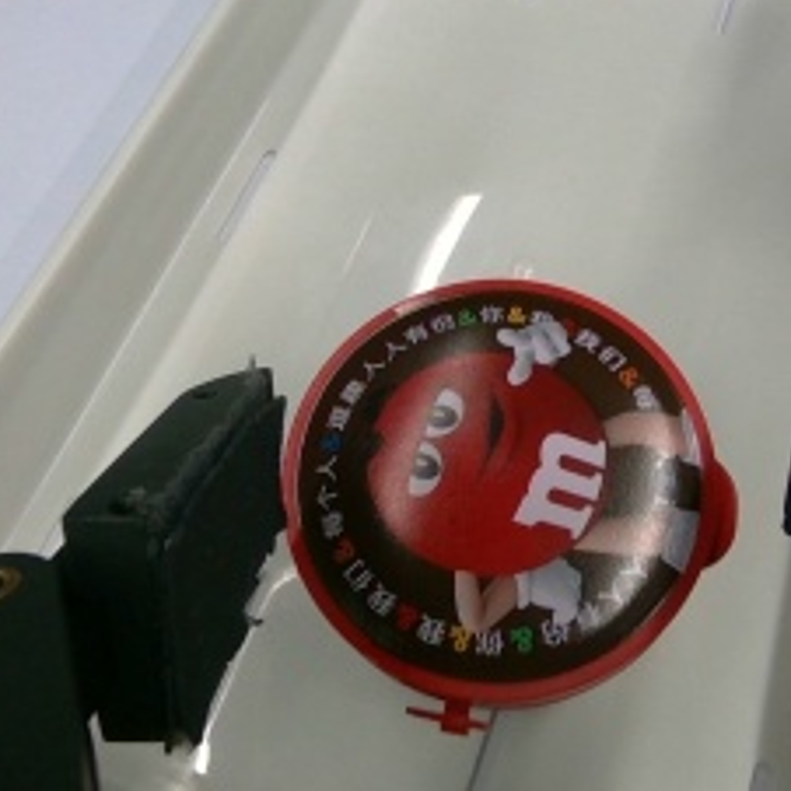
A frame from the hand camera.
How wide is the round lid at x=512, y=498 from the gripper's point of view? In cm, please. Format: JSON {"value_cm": 6.3}
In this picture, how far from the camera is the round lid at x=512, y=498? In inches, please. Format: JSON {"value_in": 4.3}
